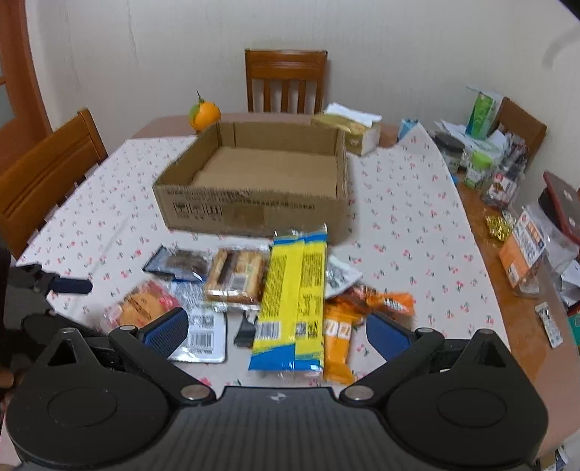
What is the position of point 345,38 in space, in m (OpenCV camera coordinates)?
(0.269, -0.933, 1.046)

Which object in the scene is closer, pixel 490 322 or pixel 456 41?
pixel 490 322

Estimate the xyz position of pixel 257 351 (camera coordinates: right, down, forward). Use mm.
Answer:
(-29, 104, 234)

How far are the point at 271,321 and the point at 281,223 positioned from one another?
0.449 feet

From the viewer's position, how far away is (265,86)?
120.5 cm

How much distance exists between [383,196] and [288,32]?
42.71 inches

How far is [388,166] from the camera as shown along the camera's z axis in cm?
53.9

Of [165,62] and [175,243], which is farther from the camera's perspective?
[165,62]

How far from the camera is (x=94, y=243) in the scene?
363 millimetres

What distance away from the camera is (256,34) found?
1.07 m

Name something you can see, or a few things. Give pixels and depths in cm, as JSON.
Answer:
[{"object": "white barcode sachet", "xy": [201, 336], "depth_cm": 26.2}, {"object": "yellow packet", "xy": [293, 290], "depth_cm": 27.6}, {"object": "orange bars", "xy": [337, 342], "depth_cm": 24.3}]

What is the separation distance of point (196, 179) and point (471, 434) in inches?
18.87

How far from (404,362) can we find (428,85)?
149.5 centimetres

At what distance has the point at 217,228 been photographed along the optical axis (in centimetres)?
37.2

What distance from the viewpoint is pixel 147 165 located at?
0.53 metres

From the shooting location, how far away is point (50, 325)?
0.13 m

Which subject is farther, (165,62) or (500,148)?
(165,62)

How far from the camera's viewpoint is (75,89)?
1216 mm
